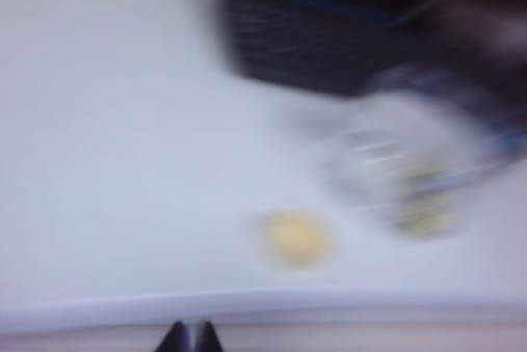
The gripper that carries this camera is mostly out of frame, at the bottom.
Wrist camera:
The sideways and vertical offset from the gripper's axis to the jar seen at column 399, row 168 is 12.7 centimetres right and 10.9 centimetres down.
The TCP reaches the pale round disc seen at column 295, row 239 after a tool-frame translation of 3.8 centimetres right, 9.5 centimetres down and 14.2 centimetres forward.
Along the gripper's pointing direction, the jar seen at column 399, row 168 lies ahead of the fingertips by 24.2 centimetres.
